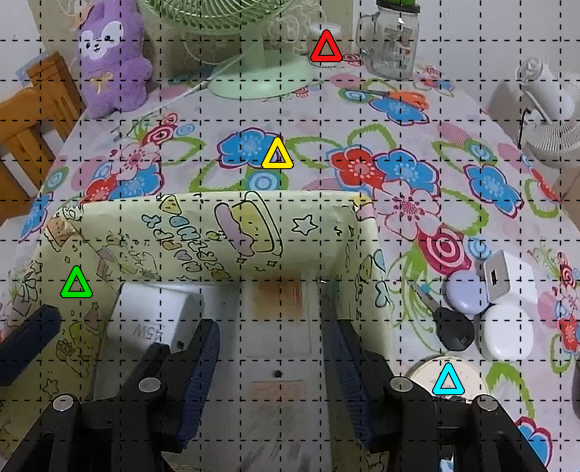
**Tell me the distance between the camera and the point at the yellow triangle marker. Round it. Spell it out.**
thirty-two centimetres

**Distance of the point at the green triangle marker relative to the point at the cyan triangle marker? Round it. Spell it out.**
twenty-six centimetres

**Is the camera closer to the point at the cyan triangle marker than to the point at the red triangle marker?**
yes

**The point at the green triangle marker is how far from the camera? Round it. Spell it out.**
sixteen centimetres

